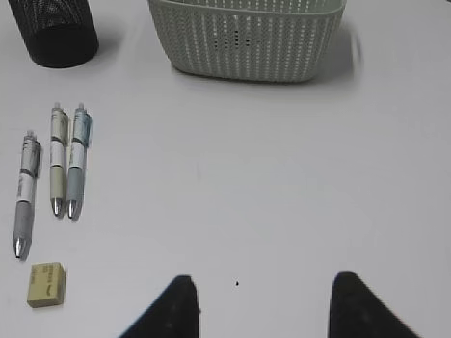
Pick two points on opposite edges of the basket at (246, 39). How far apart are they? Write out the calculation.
Real span ≈ 17.1 cm
Opposite edges: (160, 41), (330, 41)
Span in the image = 330 - 160 = 170 px
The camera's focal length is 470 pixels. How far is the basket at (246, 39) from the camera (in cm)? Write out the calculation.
Depth = focal length * real span / span in the image = 470 * 17.1 / 170 = 47.3 cm
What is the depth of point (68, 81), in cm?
49.4
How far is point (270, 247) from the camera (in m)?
0.384
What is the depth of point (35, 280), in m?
0.345
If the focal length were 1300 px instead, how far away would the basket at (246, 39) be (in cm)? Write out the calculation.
Depth = focal length * real span / span in the image = 1300 * 17.1 / 170 = 130.8 cm
